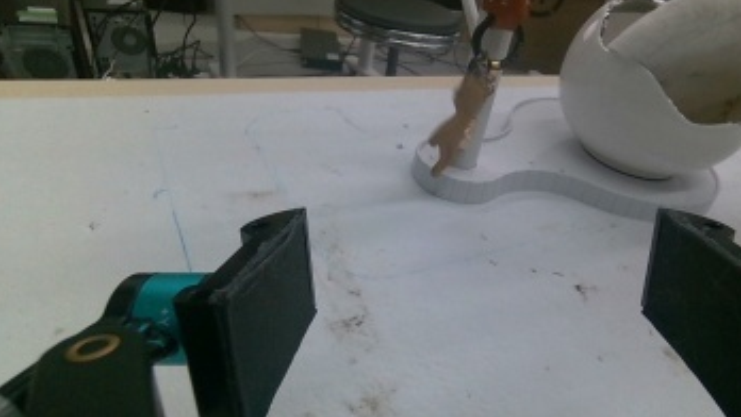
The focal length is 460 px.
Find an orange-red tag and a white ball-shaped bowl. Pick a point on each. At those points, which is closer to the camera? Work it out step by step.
Orange-red tag: pixel (505, 3), depth ≈ 23.6 cm
White ball-shaped bowl: pixel (635, 130), depth ≈ 28.9 cm
Depths: 23.6 < 28.9
Closer: orange-red tag
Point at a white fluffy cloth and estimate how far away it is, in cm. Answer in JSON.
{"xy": [718, 41], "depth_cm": 25.8}
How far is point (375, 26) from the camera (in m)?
1.04
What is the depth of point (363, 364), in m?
0.18
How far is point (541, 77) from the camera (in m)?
0.52
